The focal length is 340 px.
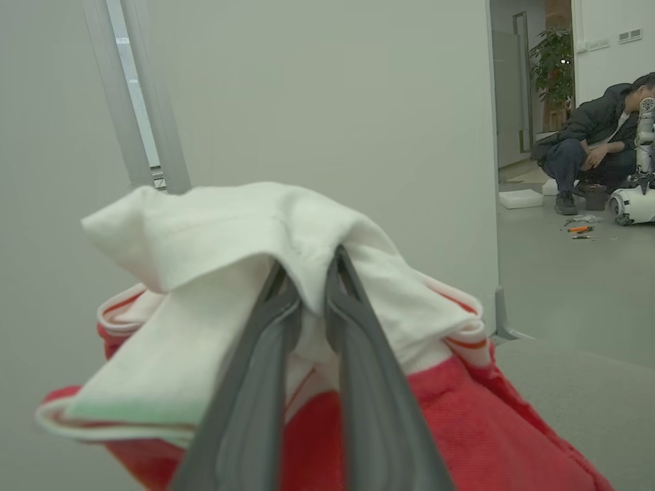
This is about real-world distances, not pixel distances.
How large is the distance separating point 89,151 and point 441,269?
853 millimetres

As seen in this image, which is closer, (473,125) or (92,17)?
(92,17)

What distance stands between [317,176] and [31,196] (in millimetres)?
469

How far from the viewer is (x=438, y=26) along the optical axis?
32.76 inches

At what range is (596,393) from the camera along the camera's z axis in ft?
1.904

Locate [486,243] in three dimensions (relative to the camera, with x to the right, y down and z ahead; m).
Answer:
(0.493, -0.007, 1.074)

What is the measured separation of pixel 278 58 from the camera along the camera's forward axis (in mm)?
591

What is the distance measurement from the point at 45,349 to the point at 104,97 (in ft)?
1.210

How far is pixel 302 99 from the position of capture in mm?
632

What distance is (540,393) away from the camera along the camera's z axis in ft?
1.959

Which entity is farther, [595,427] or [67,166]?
[595,427]

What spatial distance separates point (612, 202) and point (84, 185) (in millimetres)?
3582

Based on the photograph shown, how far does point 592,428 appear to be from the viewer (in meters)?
0.510

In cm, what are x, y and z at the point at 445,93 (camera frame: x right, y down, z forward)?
(30.9, -39.9, 87.8)

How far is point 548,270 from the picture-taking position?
2.190 m

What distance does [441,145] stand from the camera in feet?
2.919

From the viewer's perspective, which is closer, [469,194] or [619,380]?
[619,380]

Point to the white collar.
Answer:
(192,239)
